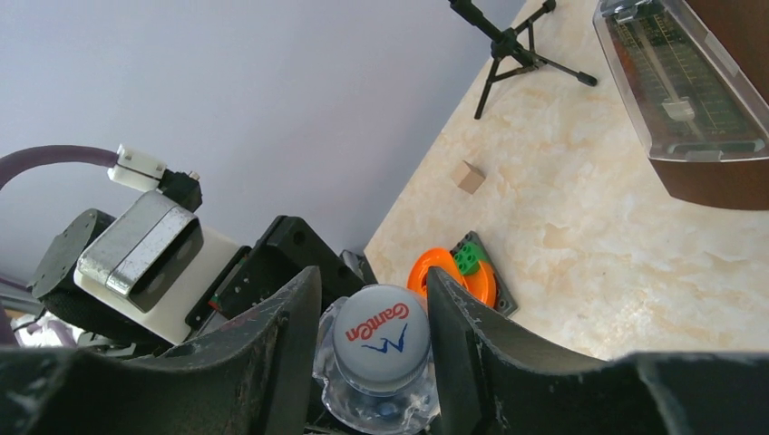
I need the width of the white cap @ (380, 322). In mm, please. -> Approximately 32 mm.
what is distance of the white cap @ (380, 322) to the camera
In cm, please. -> Approximately 13.0 cm.
